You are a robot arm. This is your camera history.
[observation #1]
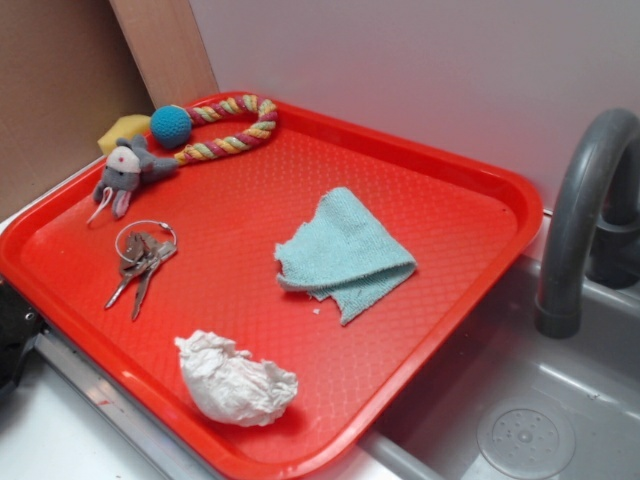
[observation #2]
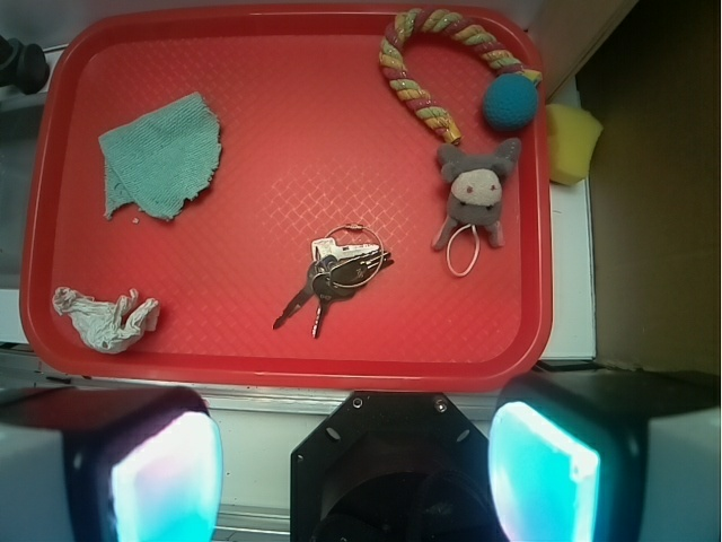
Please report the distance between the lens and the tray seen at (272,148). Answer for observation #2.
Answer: 11.8 inches
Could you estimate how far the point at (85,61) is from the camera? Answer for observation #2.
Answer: 12.3 inches
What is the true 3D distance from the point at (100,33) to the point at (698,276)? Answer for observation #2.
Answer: 19.0 inches
